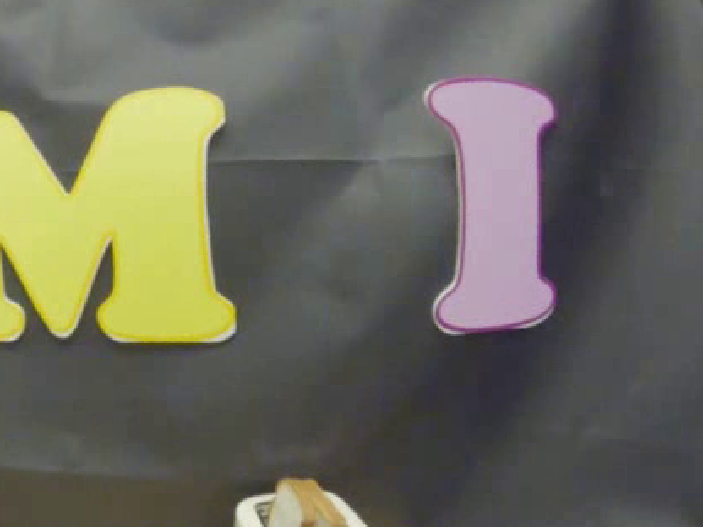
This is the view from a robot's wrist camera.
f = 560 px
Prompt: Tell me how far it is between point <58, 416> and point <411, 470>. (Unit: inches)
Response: about 16.5 inches

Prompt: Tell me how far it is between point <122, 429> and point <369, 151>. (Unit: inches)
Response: about 16.9 inches

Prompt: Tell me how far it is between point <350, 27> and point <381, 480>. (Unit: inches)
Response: about 22.9 inches

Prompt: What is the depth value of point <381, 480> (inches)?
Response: about 24.1 inches

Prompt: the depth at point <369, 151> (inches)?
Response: about 22.9 inches

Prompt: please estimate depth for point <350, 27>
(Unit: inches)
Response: about 23.7 inches

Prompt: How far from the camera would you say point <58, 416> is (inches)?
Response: about 20.7 inches

